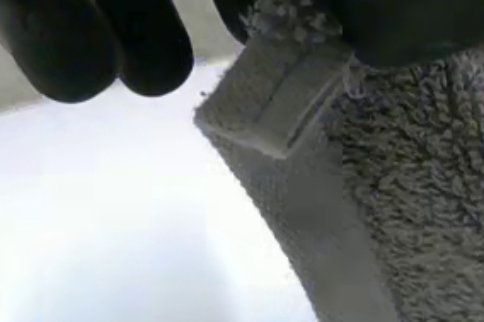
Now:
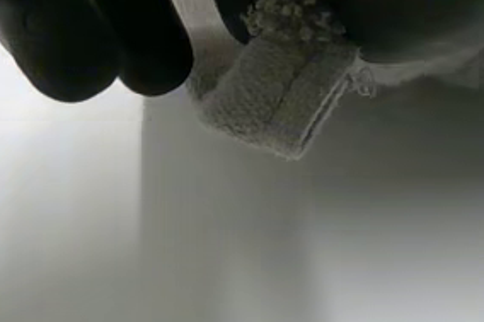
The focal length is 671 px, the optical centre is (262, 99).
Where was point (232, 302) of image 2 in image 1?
out of view
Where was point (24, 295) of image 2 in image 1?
out of view
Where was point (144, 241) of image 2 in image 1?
out of view
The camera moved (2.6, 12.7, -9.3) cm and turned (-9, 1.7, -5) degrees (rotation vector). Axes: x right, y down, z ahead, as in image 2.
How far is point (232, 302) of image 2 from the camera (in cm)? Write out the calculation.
Match in image 1: out of view, so can't triangulate
Depth by eye ≈ 21.4 cm
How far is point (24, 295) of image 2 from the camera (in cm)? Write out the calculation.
Match in image 1: out of view, so can't triangulate
Depth by eye ≈ 22.4 cm
